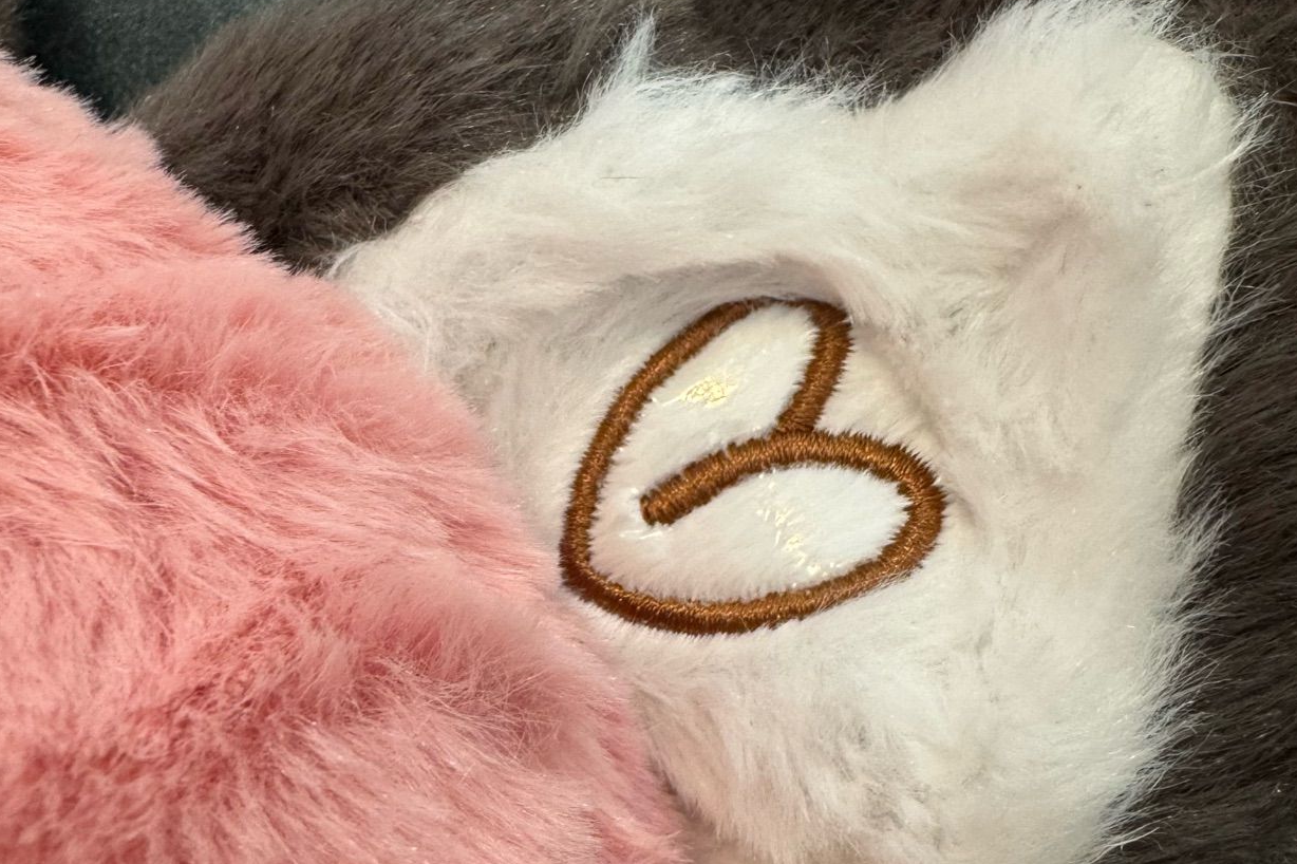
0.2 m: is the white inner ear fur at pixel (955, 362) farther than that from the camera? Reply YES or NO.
NO.
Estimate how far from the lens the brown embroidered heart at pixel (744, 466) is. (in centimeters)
About 15 cm.
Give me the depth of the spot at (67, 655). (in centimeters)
About 10 cm.
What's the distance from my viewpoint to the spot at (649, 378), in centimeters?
About 15 cm.
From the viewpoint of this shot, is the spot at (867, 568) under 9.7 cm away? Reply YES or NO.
NO.
